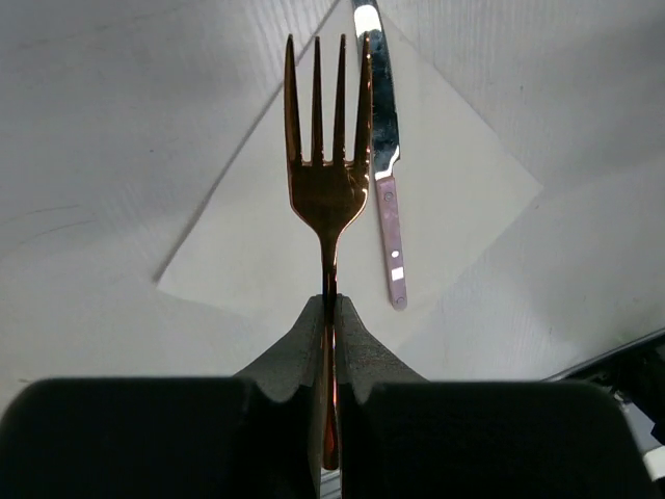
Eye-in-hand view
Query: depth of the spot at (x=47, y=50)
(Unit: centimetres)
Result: 17.4 centimetres.
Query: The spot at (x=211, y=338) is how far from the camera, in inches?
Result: 11.6 inches.
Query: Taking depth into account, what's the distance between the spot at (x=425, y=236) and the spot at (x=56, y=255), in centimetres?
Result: 23.4 centimetres.
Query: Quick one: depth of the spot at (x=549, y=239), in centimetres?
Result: 34.4 centimetres.
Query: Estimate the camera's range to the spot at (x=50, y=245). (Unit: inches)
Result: 8.7 inches.
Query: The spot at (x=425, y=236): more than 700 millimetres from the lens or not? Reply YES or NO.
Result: NO.
